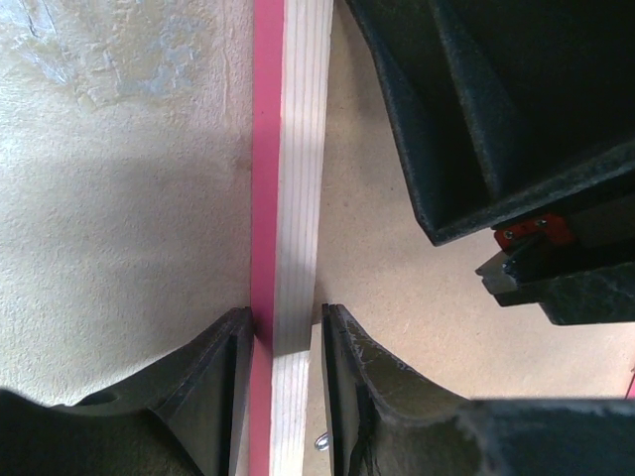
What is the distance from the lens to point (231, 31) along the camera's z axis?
119 mm

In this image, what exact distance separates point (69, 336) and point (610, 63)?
14.4 centimetres

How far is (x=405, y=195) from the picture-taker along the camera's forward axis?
16.8 centimetres

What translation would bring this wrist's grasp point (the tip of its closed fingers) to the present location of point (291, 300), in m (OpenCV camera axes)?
(0.002, -0.005, 0.000)

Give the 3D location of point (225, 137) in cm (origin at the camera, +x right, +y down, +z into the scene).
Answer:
(-2.8, -3.0, 12.7)

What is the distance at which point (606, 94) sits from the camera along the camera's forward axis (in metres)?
0.072

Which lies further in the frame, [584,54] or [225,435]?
[225,435]

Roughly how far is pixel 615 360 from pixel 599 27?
33.5 centimetres

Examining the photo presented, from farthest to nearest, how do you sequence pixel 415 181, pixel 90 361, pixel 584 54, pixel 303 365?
1. pixel 303 365
2. pixel 90 361
3. pixel 415 181
4. pixel 584 54

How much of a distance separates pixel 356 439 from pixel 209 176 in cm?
8.6

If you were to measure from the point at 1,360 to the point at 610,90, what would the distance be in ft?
0.510

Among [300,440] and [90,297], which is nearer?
[90,297]

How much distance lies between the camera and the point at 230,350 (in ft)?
0.360

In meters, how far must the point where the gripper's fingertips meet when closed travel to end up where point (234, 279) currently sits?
0.022

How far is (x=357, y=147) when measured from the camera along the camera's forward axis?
0.150 meters

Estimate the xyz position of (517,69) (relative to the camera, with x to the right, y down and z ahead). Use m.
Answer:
(0.039, -0.033, 0.083)

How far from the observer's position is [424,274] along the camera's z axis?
18.9cm

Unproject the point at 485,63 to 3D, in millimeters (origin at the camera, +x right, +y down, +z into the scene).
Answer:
(34, -35, 87)

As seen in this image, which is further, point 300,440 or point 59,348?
point 300,440

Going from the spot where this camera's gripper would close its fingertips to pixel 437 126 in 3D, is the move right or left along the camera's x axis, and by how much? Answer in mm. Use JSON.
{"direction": "right", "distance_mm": 40}

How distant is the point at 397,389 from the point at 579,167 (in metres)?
0.048

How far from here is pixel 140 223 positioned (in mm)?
123

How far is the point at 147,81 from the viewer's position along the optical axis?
11.2 centimetres

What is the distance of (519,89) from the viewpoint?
0.085 metres

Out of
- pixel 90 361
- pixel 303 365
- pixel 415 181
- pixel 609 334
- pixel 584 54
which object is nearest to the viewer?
pixel 584 54

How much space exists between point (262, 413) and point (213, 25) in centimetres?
13.6

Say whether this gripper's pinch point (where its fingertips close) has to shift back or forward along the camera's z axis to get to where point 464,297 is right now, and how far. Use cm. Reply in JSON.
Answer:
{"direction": "forward", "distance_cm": 6.2}
